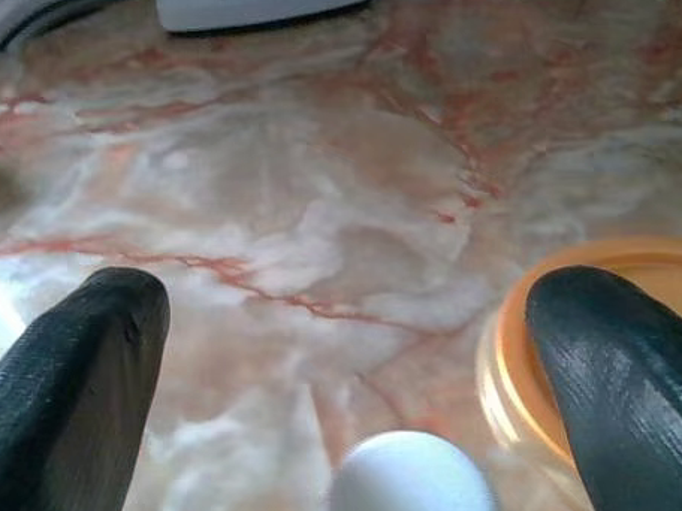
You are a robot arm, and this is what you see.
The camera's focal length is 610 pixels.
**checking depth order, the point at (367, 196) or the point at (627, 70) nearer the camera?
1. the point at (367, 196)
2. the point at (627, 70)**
1

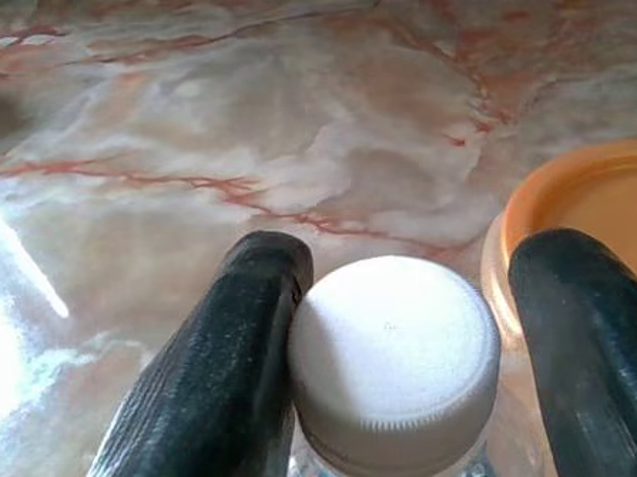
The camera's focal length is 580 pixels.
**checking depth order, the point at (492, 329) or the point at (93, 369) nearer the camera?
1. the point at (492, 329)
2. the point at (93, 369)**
1

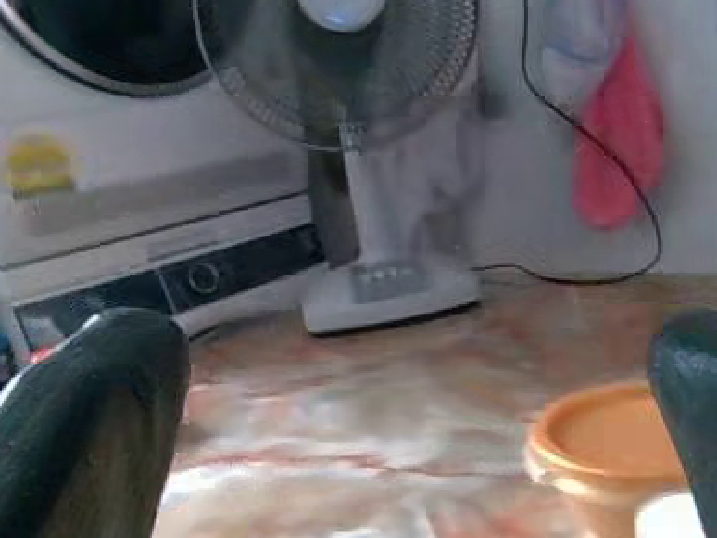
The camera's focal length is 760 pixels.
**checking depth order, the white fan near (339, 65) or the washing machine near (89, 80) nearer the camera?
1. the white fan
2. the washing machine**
1

